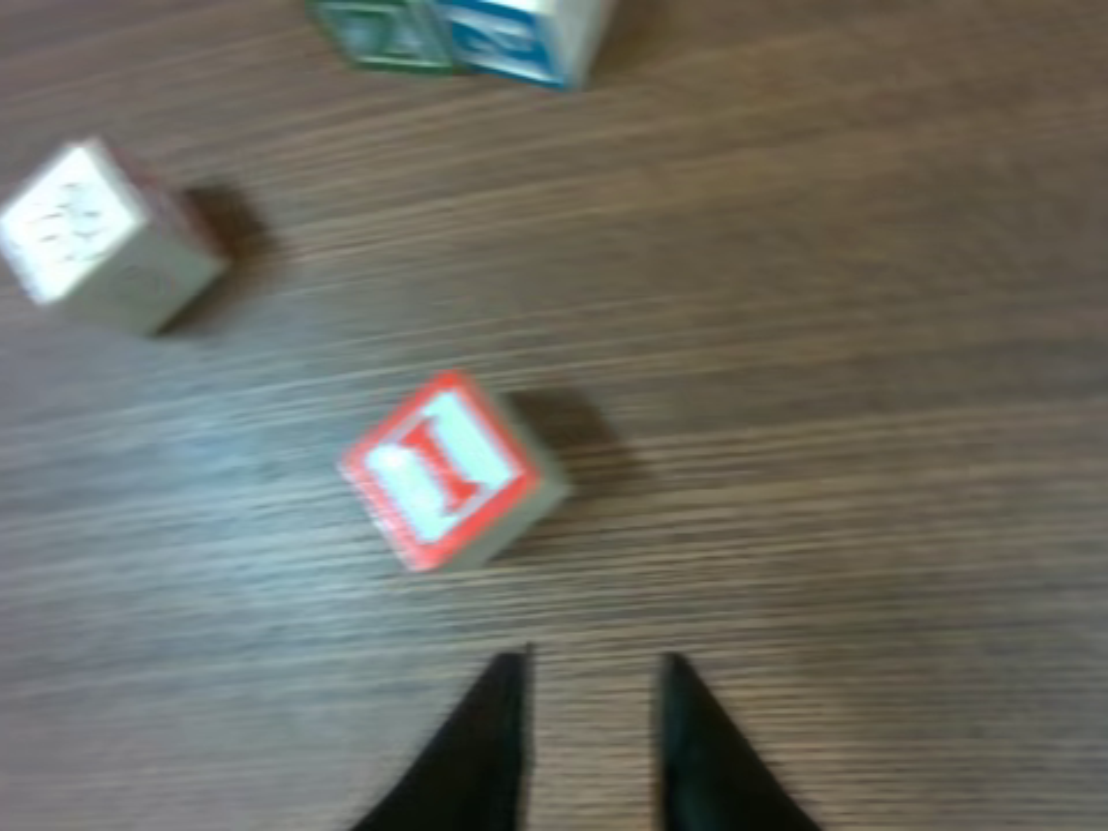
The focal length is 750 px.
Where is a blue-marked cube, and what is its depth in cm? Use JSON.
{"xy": [525, 38], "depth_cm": 16.9}
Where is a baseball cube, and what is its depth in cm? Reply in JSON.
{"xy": [109, 252], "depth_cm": 17.0}
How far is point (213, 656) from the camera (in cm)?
18.3
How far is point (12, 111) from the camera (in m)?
0.22
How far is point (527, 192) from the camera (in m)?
0.19
